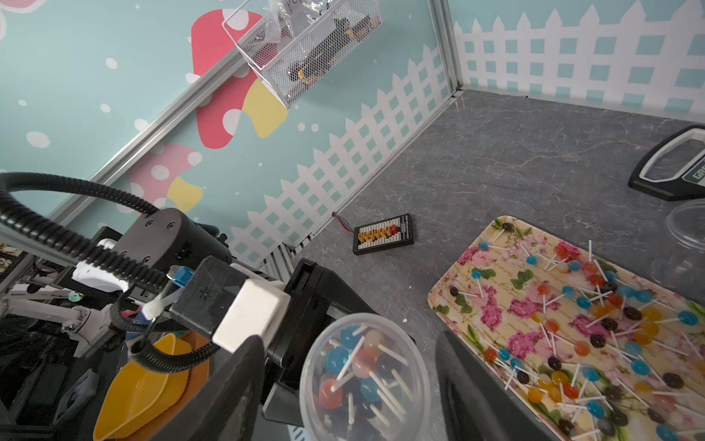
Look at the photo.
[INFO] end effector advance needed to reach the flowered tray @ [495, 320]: 21.2 centimetres
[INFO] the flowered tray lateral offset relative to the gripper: 22.9 centimetres right
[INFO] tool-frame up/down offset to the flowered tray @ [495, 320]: 22.1 centimetres down
